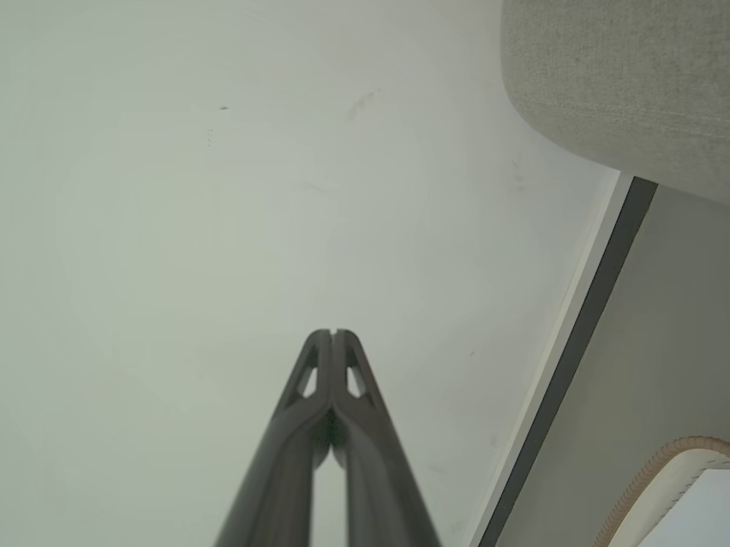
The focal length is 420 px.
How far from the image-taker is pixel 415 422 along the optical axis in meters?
0.72

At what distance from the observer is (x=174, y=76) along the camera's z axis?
0.49 m

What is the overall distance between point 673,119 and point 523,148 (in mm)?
367

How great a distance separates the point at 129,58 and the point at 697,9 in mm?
520

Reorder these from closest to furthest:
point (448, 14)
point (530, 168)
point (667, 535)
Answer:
point (667, 535)
point (448, 14)
point (530, 168)

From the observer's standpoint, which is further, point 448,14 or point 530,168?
point 530,168

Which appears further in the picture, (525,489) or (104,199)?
(525,489)

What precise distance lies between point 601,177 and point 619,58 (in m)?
0.40

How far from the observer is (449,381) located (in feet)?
2.29

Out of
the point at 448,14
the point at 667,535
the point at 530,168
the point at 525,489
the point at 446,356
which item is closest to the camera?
the point at 667,535

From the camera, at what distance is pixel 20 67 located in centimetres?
46.3

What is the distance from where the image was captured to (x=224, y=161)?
20.90 inches

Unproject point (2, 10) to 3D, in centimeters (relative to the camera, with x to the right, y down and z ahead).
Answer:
(-39.7, -29.1, 44.0)

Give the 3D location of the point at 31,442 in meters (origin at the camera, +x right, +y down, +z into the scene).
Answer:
(-0.584, 0.294, 0.654)

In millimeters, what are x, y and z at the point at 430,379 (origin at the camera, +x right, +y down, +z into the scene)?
(108, 177, 693)

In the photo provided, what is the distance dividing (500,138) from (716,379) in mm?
394

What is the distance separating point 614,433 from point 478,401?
0.686 ft

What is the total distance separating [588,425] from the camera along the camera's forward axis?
0.70 m

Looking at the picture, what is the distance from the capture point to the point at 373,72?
514 millimetres

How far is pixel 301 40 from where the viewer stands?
493mm

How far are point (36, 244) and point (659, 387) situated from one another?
876mm

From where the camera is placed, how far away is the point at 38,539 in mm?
745
